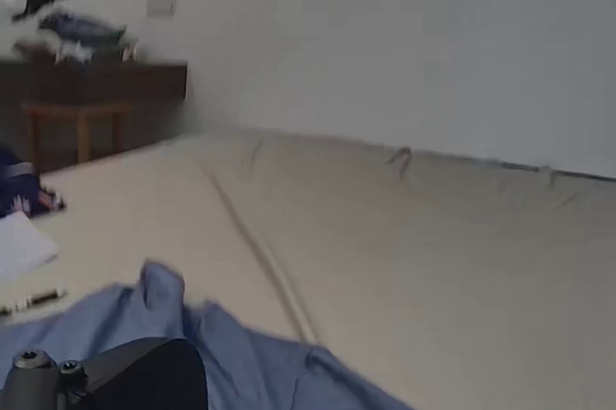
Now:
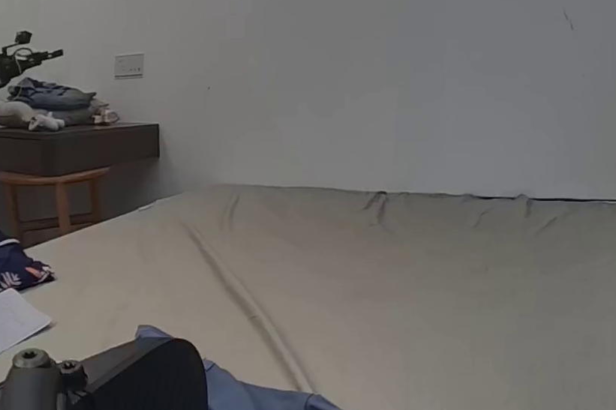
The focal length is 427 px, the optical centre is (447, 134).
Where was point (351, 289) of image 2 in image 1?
[366, 242]
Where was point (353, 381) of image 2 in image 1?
[360, 336]
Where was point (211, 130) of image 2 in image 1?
[239, 73]
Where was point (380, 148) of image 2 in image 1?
[408, 105]
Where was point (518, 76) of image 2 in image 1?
[554, 46]
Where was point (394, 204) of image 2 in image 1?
[417, 162]
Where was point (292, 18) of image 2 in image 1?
out of view
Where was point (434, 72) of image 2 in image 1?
[470, 33]
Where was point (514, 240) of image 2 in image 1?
[535, 210]
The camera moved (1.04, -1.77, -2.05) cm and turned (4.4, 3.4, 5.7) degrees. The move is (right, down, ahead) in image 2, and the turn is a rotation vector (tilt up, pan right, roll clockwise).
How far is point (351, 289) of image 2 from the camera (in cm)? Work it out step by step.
Same point in image 1: (366, 242)
Lens distortion: too large to triangulate
Depth by eye ≈ 69.9 cm
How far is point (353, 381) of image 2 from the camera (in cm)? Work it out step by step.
Same point in image 1: (360, 336)
Lens distortion: too large to triangulate
Depth by eye ≈ 43.7 cm
